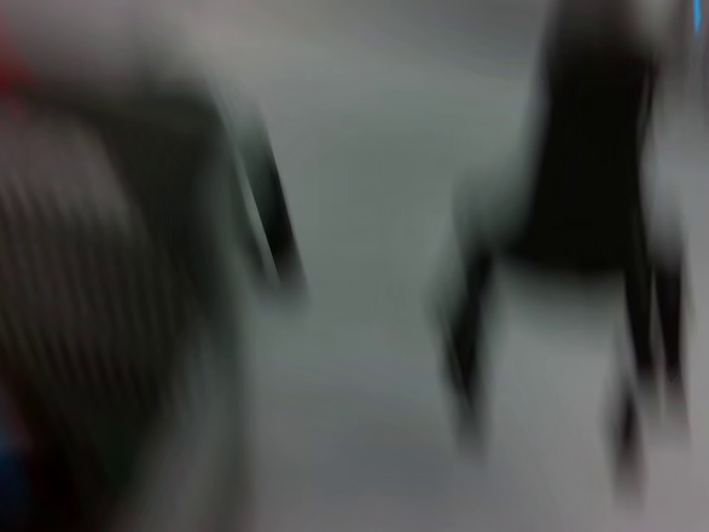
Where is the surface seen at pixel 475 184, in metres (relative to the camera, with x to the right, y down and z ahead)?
(0.097, -0.065, 0.590)

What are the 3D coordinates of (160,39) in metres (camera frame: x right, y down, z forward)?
(-0.181, -0.212, 0.691)

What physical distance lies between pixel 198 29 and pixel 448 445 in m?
0.479

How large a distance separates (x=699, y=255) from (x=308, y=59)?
0.376 m

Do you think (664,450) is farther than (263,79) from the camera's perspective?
No

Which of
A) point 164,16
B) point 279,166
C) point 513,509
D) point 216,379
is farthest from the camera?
point 164,16

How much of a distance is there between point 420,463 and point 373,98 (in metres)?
0.354

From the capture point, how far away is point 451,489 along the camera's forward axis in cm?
40.8

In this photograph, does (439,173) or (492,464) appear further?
(439,173)

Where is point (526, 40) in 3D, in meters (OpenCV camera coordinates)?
(0.173, -0.227, 0.749)

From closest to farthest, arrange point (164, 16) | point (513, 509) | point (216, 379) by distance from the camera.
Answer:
point (216, 379), point (513, 509), point (164, 16)

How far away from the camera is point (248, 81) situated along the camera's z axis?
0.656 metres

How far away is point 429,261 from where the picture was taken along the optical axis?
0.527 meters

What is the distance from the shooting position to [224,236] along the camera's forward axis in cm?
24.9

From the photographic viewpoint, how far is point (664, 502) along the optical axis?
415 millimetres

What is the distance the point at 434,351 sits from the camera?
0.473 metres

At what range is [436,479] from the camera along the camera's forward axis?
41.0 cm

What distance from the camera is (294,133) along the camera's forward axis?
24.10 inches

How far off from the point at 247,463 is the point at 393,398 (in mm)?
96

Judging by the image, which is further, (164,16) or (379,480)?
(164,16)

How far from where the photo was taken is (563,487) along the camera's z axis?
41.5cm

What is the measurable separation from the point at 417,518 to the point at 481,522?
0.034m

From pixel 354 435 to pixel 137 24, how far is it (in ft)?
1.556
